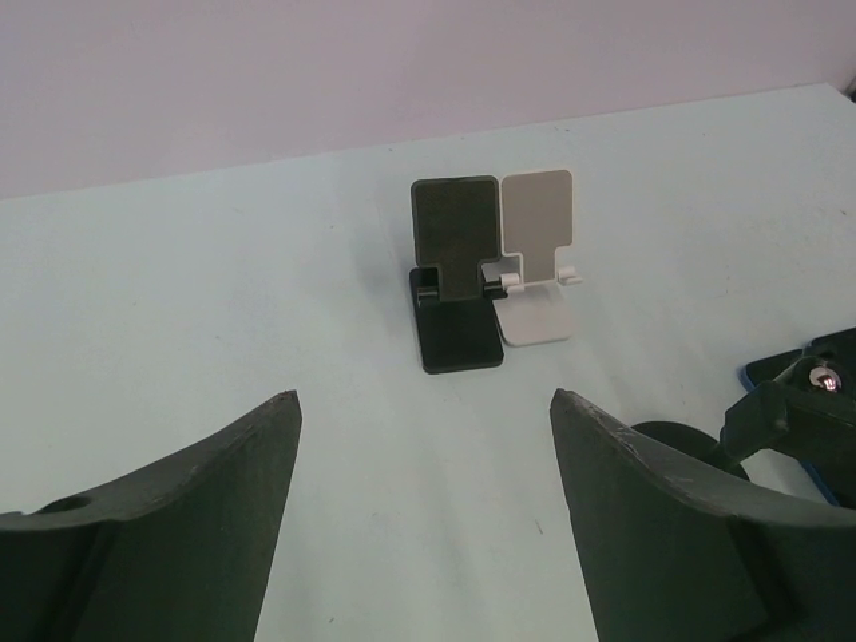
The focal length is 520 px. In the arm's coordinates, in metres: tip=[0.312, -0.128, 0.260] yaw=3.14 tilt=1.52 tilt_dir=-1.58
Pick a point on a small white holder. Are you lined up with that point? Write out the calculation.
Small white holder: at (537, 214)
Going straight down, the gripper lands at: (425, 573)
Error right in the picture ≈ 0.090 m
Error up in the picture ≈ 0.249 m
Picture right, in the arm's axes = (cos(yaw), sin(yaw)) = (cos(3.14), sin(3.14)) = (-1.000, 0.002)
Picture up, in the arm's axes = (-sin(yaw), cos(yaw)) = (-0.002, -1.000)
Move = error right × picture right + error up × picture up = 0.090 × (-1.000, 0.002) + 0.249 × (-0.002, -1.000) = (-0.090, -0.249) m
Goal = tip + move = (0.312, -0.128) + (-0.090, -0.249) = (0.222, -0.377) m
Distance to move = √((-0.090)² + (-0.249)²) = 0.265 m
Lined up (within 0.02 m)? 0.265 ≥ 0.02, so no
